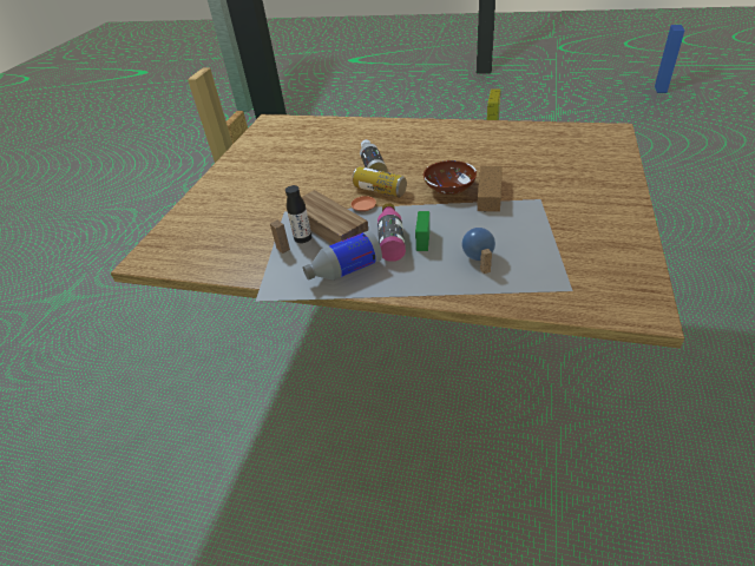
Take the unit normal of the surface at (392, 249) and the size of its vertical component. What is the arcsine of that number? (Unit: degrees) Approx. 0°
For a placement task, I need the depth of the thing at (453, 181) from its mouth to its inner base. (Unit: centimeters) Approx. 4.1 centimeters
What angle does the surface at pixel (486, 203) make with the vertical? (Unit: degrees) Approx. 2°
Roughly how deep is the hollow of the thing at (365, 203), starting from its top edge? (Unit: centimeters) Approx. 0.8 centimeters
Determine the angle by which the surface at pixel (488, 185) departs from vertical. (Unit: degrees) Approx. 90°
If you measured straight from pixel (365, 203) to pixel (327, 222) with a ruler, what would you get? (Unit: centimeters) Approx. 15.8 centimeters
